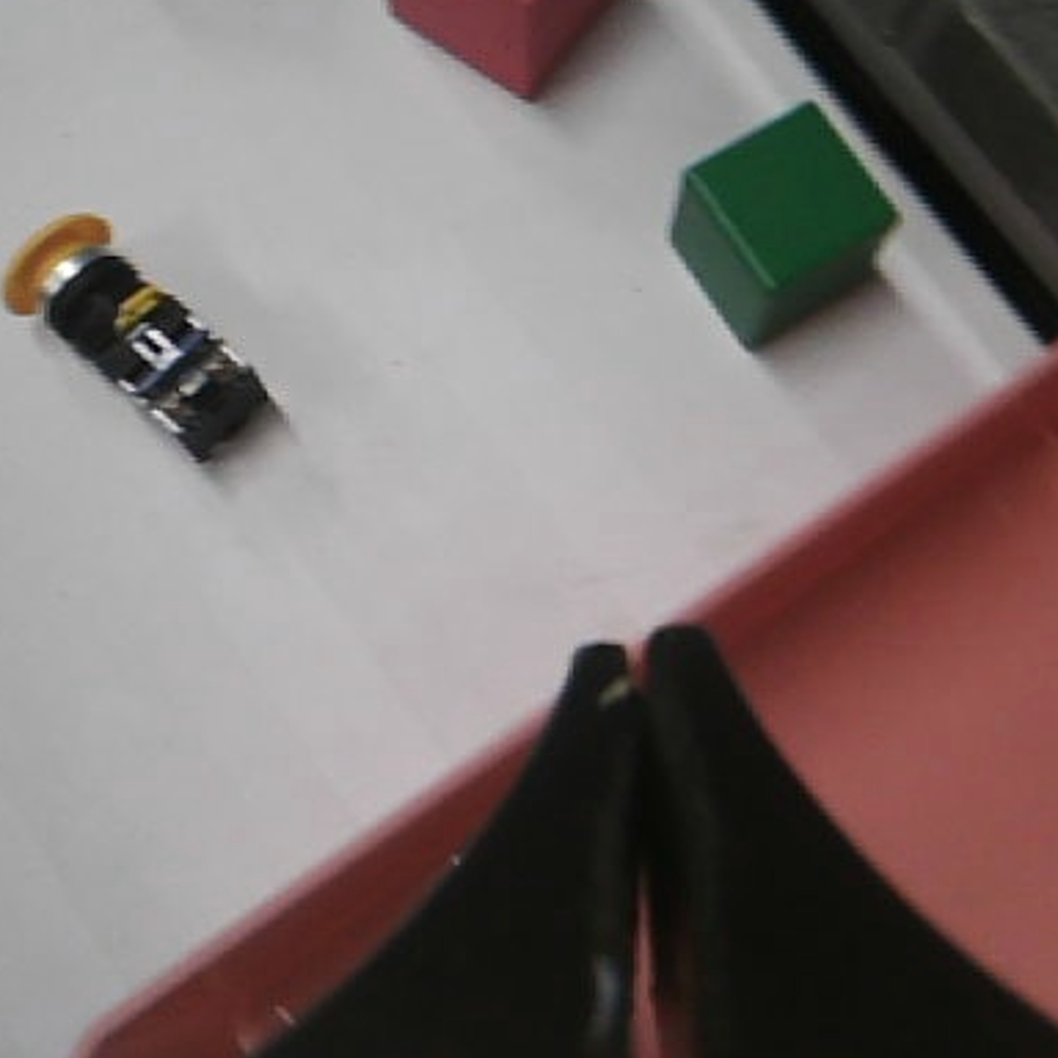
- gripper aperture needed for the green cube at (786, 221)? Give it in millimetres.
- 61 millimetres
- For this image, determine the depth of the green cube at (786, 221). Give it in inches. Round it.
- 16 inches
